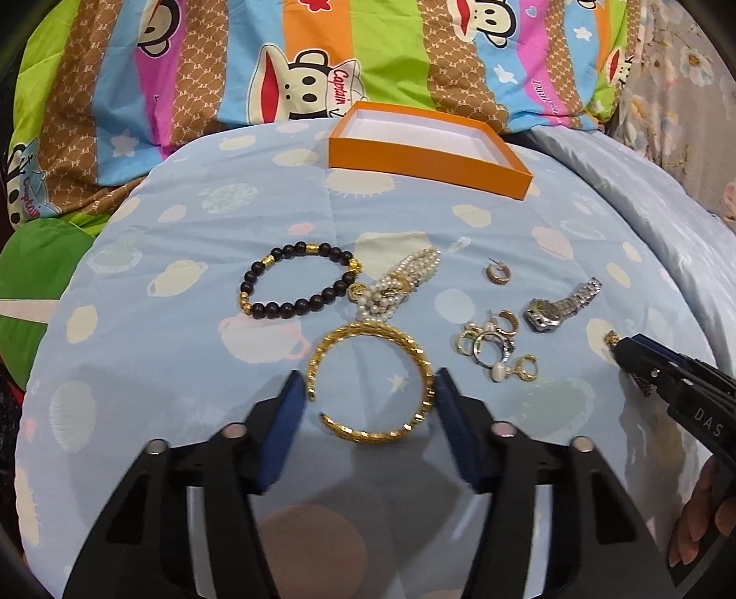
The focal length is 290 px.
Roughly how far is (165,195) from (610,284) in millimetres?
433

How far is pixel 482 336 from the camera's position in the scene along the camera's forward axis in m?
0.145

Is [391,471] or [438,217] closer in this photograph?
[391,471]

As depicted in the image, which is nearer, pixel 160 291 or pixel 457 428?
pixel 457 428

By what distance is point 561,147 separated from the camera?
0.382 m

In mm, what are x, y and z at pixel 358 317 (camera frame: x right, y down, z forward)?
(-5, 10, 150)

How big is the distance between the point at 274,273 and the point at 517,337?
148mm

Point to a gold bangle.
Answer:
(371, 378)

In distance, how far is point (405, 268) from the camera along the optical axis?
0.166 m

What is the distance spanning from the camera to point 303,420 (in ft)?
0.373

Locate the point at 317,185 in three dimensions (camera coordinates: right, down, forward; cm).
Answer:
(-4.4, -9.9, 23.4)

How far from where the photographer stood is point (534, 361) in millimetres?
137

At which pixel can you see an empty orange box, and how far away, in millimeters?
[427,151], 238 millimeters

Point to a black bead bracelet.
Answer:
(297, 286)

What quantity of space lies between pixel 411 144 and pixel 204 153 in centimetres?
26.7

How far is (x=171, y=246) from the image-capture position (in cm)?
17.7

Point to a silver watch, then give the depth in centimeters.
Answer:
(559, 306), 16.1 centimeters

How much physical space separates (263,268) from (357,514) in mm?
141

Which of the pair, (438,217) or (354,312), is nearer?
(354,312)

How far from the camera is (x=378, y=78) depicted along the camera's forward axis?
41.7cm

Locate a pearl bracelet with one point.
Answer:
(399, 288)

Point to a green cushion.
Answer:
(36, 276)

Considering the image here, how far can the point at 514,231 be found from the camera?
0.703 ft
